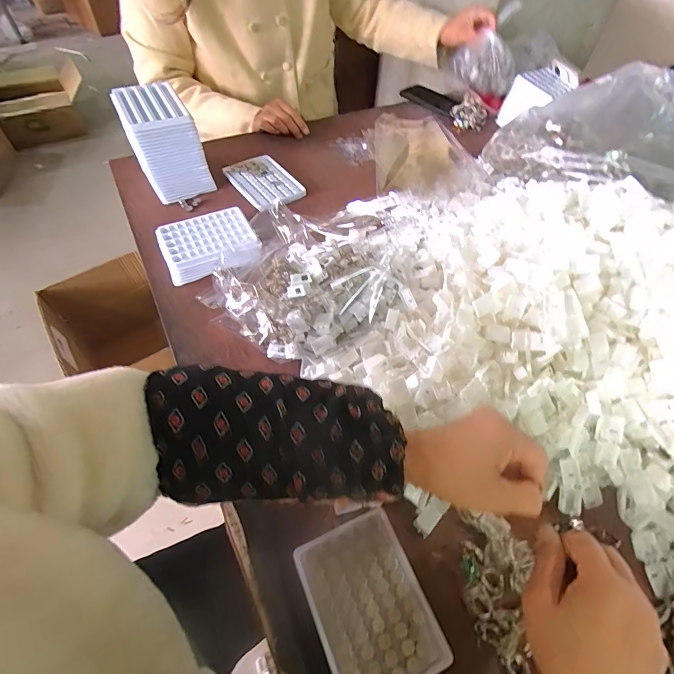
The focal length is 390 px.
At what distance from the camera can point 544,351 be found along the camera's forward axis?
40.5 cm

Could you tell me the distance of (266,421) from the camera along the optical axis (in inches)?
11.39

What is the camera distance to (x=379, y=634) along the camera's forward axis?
0.34 m

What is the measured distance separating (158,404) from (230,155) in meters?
0.65

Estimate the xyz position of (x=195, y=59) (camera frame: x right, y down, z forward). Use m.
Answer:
(-0.302, -0.595, 0.827)

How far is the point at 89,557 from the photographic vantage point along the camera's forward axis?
0.23m

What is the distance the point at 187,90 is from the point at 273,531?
0.86m

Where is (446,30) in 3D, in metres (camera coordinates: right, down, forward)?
(0.243, -0.683, 0.841)

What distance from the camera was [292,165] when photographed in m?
0.74

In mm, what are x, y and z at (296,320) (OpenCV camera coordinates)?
(-46, -20, 449)

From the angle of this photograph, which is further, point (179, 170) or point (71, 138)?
point (71, 138)

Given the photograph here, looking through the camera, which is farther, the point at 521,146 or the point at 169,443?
the point at 521,146

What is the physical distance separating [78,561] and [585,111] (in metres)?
0.85

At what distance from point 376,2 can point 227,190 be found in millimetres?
671

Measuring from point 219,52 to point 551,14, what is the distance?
2.749ft

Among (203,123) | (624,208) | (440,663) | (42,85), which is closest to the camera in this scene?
(440,663)

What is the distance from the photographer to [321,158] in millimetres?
745

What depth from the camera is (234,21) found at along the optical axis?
0.75m

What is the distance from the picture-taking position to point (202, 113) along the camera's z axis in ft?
2.63

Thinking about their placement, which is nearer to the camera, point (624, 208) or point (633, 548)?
point (633, 548)

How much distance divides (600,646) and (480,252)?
389 mm

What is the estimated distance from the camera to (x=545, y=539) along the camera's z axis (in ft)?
1.00

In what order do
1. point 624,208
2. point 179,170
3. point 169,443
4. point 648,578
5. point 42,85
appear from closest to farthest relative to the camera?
point 169,443 < point 648,578 < point 624,208 < point 179,170 < point 42,85
